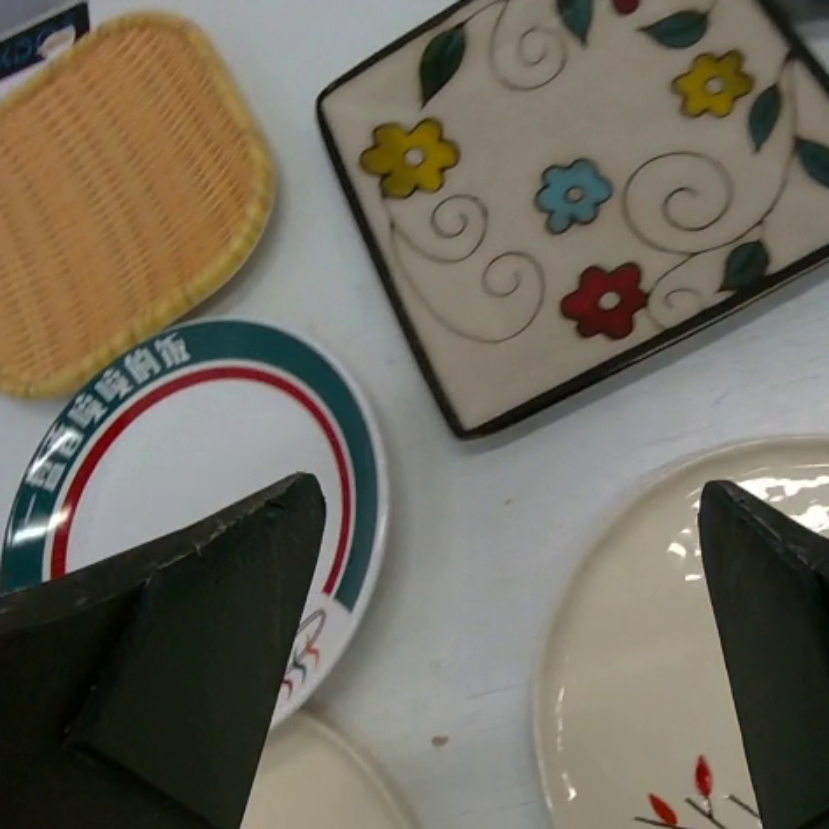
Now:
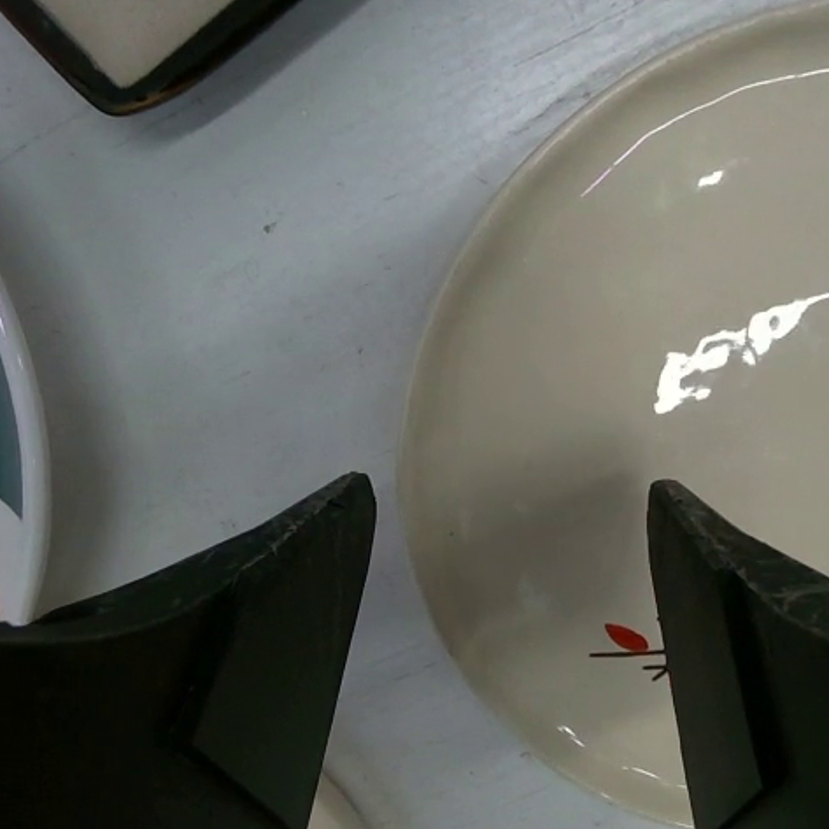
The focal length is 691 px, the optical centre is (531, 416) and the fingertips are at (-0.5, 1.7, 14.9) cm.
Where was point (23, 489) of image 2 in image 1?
[361, 590]
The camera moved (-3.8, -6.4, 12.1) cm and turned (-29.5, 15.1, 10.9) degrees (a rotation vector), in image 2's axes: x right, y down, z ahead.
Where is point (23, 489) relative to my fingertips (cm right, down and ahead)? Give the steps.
Match in image 1: (361, 590)
Lens distortion: small
Corrected for the turn = (361, 590) rotated by (29.5, -15.1, -10.9) degrees = (154, 277)
Disparity in y = 277 - 489 = -212 px
Pixels from centre = 277 - 416 = -139 px
Depth = (focal length * move down - pixels from centre * move ahead) / disparity = (691 * (-6.4) - (-139) * 12.1) / (-212) = (-4422.4 - (-1681.9)) / (-212) = -2740.5 / (-212) = 12.9 cm
Right of the camera = (x - centre x) * depth / focal length = (23 - 531) * 12.9 / 691 = -9.5 cm
Down from the camera = (y - centre y) * depth / focal length = (489 - 416) * 12.9 / 691 = 1.4 cm
Offset = (right, down, depth) - fingertips = (-9.5, 1.4, 12.9) - (-0.5, 1.7, 14.9) = (-9.0, -0.3, -2.0) cm
Between the fingers? no
